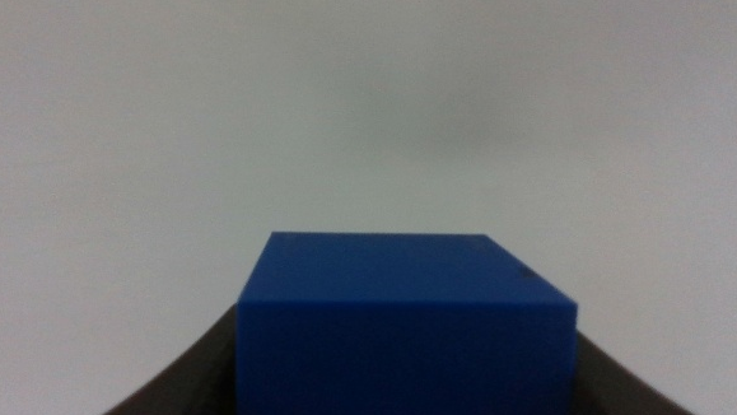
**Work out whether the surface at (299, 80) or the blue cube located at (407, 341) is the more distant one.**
surface at (299, 80)

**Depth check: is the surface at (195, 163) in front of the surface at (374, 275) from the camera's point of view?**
No.

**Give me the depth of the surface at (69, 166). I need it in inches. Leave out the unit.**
8.0

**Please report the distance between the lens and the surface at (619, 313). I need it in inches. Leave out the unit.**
9.0

